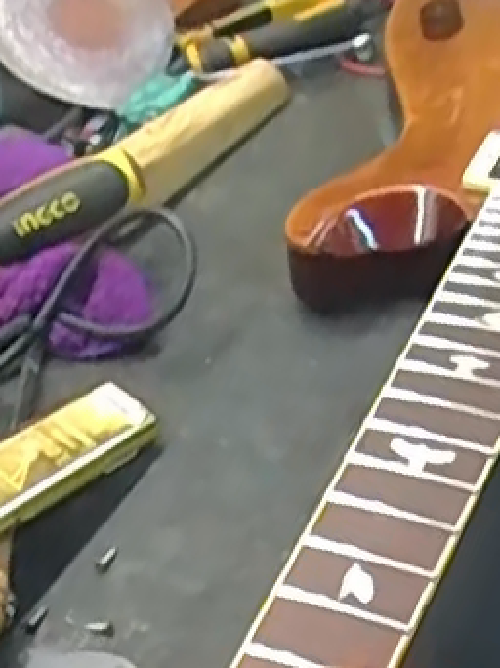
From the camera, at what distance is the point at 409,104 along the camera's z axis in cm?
63.6

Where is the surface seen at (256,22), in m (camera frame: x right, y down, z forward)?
(0.006, -0.213, 0.802)

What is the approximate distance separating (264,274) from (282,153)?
124mm

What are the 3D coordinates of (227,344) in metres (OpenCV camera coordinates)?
(-0.011, 0.006, 0.567)

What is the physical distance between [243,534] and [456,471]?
0.375 ft

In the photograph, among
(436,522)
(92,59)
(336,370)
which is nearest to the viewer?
(436,522)

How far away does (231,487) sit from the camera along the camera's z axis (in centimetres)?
49.4

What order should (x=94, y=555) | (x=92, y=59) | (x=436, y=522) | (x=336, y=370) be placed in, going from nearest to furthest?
(x=436, y=522) < (x=94, y=555) < (x=336, y=370) < (x=92, y=59)

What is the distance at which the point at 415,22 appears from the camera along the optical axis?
0.678m

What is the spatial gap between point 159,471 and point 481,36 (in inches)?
13.03

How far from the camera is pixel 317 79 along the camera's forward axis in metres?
0.743

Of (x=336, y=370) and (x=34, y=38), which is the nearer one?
(x=336, y=370)

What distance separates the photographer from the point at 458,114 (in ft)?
1.957

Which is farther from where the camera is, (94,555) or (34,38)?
(34,38)

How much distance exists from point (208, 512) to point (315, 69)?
0.370m

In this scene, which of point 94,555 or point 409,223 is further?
point 409,223

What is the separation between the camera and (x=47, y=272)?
56.8 centimetres

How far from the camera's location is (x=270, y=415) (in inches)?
20.75

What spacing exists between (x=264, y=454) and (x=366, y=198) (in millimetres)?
136

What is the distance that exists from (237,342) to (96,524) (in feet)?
0.417

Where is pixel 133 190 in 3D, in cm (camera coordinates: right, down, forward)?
(-5.7, -7.0, 57.6)

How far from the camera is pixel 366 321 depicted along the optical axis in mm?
557

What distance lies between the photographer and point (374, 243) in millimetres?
550
